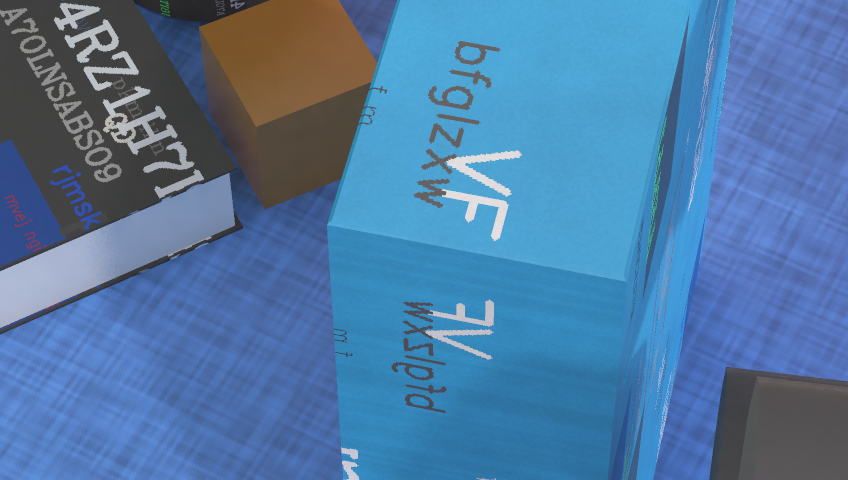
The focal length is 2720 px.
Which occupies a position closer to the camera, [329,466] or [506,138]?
[506,138]

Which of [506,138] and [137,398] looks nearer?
[506,138]

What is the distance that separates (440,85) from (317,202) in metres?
0.332

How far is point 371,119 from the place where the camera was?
1.682 feet

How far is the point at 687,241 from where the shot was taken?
0.716 m

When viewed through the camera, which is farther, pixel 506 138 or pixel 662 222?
pixel 662 222

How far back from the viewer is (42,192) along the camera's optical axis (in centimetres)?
81.0

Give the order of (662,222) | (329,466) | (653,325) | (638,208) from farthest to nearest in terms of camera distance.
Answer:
(329,466) > (653,325) > (662,222) > (638,208)

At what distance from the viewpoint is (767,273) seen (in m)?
0.830

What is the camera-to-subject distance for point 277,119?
812 mm

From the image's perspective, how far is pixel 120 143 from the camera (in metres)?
0.821

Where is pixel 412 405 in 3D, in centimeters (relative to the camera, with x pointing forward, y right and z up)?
(54.6, -0.2, -3.3)

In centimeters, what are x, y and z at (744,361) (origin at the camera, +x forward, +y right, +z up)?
(81.2, 9.6, -3.6)

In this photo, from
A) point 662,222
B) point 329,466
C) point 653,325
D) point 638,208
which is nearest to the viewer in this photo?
point 638,208

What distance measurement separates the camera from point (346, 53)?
826mm

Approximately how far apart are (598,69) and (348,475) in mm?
111

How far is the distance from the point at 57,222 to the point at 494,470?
27.9 centimetres

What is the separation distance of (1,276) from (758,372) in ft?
1.024

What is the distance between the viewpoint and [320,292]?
0.828m

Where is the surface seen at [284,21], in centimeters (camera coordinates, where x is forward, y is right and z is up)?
(83.3, -4.3, 6.7)

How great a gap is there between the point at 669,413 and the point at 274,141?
14.4 cm

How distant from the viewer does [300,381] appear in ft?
2.656

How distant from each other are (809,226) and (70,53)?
235 mm
